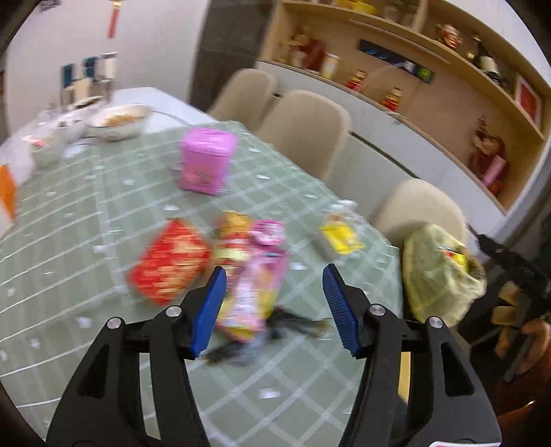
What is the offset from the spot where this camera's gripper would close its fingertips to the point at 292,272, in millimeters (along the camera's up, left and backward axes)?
(-39, -27, -157)

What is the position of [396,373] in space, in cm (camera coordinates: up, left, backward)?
(-4.6, -3.7, -4.2)

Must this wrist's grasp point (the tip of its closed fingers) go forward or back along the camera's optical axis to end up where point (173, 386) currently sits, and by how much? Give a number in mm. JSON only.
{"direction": "back", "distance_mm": 91}

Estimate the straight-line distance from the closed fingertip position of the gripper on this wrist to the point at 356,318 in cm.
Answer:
6.7

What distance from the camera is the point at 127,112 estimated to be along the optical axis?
1.401 feet

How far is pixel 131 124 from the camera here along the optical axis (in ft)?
1.191

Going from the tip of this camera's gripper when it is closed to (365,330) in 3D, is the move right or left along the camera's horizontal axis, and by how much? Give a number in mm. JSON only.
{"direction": "right", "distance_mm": 35}

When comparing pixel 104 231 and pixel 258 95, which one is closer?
pixel 104 231

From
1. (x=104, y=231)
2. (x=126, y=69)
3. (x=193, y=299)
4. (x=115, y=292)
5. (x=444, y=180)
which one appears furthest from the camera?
(x=126, y=69)

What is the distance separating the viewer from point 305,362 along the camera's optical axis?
0.201m

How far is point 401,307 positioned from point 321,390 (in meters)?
0.202

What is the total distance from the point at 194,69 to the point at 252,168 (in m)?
1.809

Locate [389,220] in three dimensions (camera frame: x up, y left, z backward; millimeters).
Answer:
(-2, -272, -444)

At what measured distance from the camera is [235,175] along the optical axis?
0.408m

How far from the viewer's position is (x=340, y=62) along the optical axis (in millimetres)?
1028

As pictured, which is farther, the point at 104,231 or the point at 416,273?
the point at 416,273

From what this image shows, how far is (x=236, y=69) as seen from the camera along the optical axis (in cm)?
124.7

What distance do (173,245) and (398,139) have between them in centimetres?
100.5

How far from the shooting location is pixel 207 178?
12.59 inches

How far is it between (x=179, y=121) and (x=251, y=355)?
0.607m

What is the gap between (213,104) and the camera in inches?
60.32

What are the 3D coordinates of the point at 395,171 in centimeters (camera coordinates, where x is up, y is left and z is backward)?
(23.3, -58.7, -88.4)

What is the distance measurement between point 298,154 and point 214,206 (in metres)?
0.708

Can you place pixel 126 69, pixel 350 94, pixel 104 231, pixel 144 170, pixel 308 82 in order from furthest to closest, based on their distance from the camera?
1. pixel 126 69
2. pixel 308 82
3. pixel 350 94
4. pixel 144 170
5. pixel 104 231

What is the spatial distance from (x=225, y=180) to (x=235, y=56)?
1399mm

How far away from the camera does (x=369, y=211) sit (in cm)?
106.3
